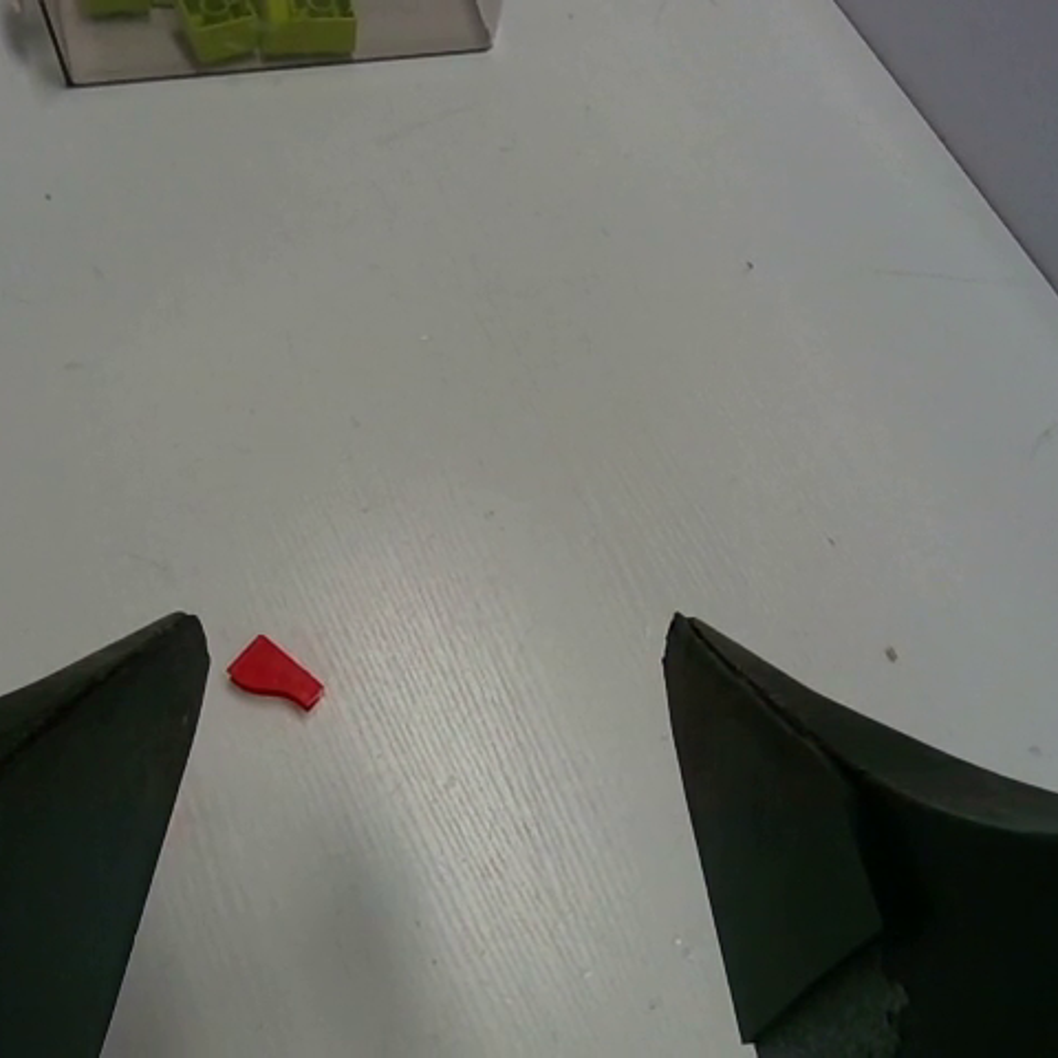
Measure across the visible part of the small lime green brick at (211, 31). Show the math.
Actual size: about 3.5 cm
Edge pixels: (186, 31), (258, 31)
Apparent size = 258 - 186 = 72 px
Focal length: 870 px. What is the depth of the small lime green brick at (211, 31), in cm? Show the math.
Depth = focal length * actual size / apparent size = 870 * 3.5 / 72 = 42.3 cm
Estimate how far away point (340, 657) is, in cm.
34.0
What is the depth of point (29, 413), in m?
0.356
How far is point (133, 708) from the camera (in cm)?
12.0
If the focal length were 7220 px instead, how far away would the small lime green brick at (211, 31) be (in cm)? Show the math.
Depth = focal length * actual size / apparent size = 7220 * 3.5 / 72 = 351.0 cm
